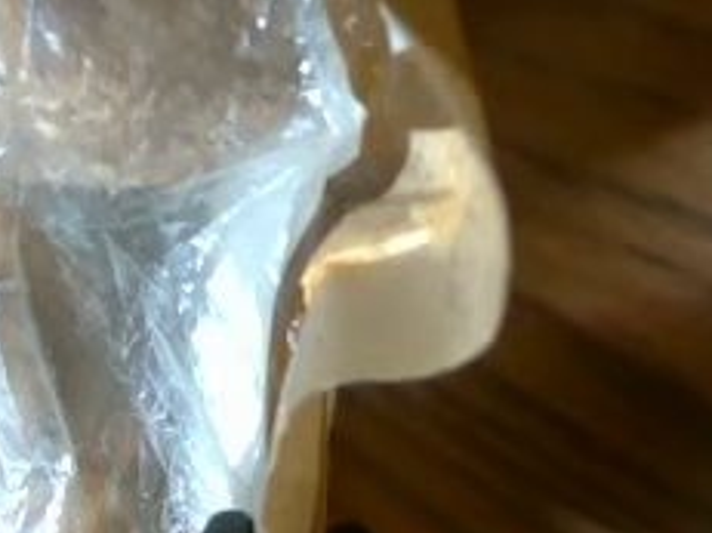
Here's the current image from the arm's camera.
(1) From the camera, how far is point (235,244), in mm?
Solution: Approximately 102 mm.
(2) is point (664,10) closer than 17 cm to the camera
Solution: Yes.
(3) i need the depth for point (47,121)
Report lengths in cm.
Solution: Approximately 11.2 cm.
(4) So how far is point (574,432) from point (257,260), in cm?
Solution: Approximately 3.4 cm.
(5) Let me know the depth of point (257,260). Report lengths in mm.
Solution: Approximately 100 mm.
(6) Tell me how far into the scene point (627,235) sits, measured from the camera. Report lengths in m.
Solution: Approximately 0.082 m.
